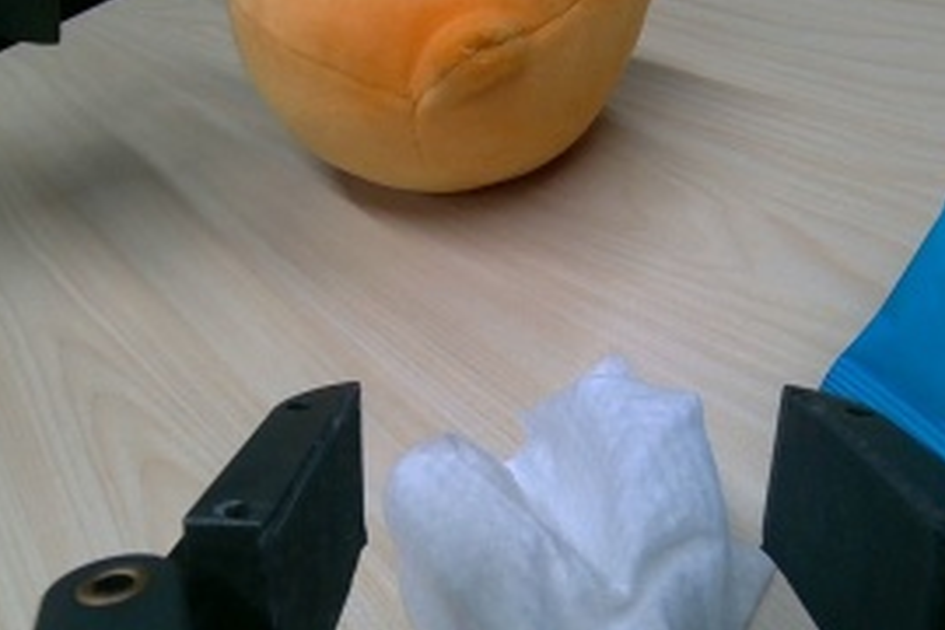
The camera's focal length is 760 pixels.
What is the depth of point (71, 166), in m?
0.370
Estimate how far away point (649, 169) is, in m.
0.266
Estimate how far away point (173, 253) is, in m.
0.294
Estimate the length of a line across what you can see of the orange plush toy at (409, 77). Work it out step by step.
Real size ~ 11.9 cm
Endpoints: (253, 77), (617, 77)
Size in pixels = 617 - 253 = 364 px
